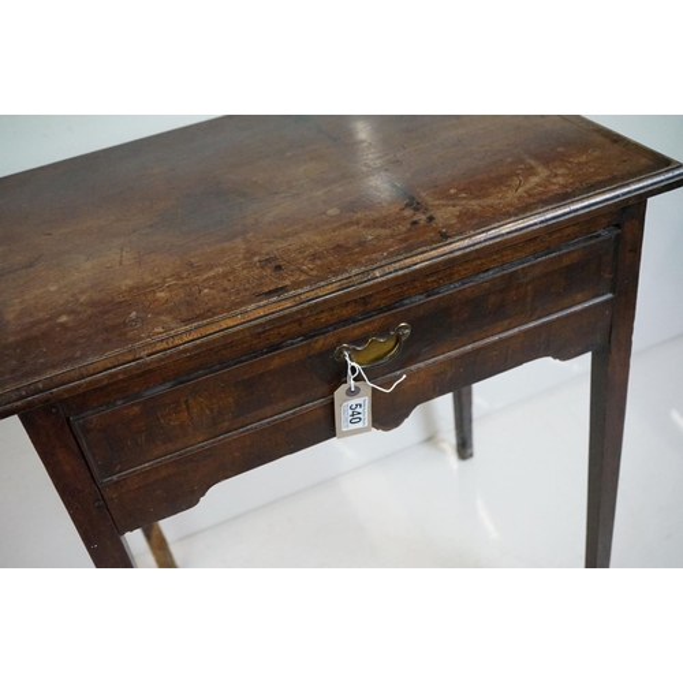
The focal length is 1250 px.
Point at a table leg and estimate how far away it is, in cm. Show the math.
Location: (611, 395)
Opposite edges: (592, 564), (633, 206)
Size in the image = √((633 − 592)² + (564 − 206)²) = 360 px
True size ≈ 44.2 cm
Depth = focal length × true size ÷ size in the image = 1250 × 44.2 ÷ 360 = 153.5 cm
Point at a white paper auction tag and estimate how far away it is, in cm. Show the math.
Location: (353, 410)
Opposite edges: (350, 435), (357, 383)
Size in the image = √((357 − 350)² + (435 − 383)²) = 52 px
True size ≈ 5.7 cm
Depth = focal length × true size ÷ size in the image = 1250 × 5.7 ÷ 52 = 137.0 cm
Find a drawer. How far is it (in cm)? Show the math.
Location: (318, 368)
Opposite edges: (89, 454), (614, 253)
Size in the image = √((614 − 89)² + (454 − 253)²) = 562 px
True size ≈ 58.6 cm
Depth = focal length × true size ÷ size in the image = 1250 × 58.6 ÷ 562 = 130.3 cm
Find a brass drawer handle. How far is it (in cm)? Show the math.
Location: (376, 349)
Opposite edges: (336, 359), (409, 335)
Size in the image = √((409 − 336)² + (359 − 335)²) = 77 px
True size ≈ 8.1 cm
Depth = focal length × true size ÷ size in the image = 1250 × 8.1 ÷ 77 = 131.5 cm
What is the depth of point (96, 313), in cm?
124.5
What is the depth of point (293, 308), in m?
1.218
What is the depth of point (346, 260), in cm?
126.3
